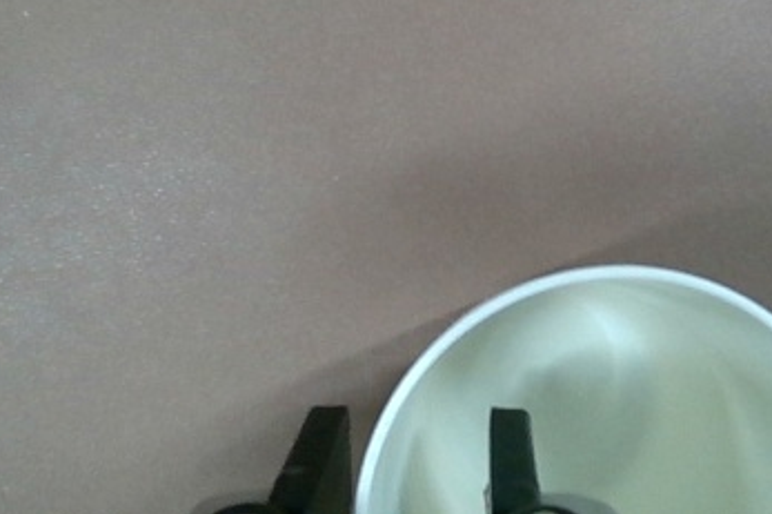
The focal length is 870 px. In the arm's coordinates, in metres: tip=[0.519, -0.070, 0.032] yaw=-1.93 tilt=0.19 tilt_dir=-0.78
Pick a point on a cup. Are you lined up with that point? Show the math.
Cup: at (661, 432)
Spot straight below the gripper: (415, 489)
Error right in the picture ≈ 0.055 m
Error up in the picture ≈ 0.005 m
Picture right, in the arm's axes = (cos(yaw), sin(yaw)) = (cos(-1.93), sin(-1.93)) = (-0.352, -0.936)
Picture up, in the arm's axes = (-sin(yaw), cos(yaw)) = (0.936, -0.352)
Move = error right × picture right + error up × picture up = 0.055 × (-0.352, -0.936) + 0.005 × (0.936, -0.352) = (-0.015, -0.053) m
Target = tip + move = (0.519, -0.070) + (-0.015, -0.053) = (0.504, -0.123) m
Length of the move = √((-0.015)² + (-0.053)²) = 0.055 m
Lined up (within 0.02 m)? 0.055 ≥ 0.02, so no
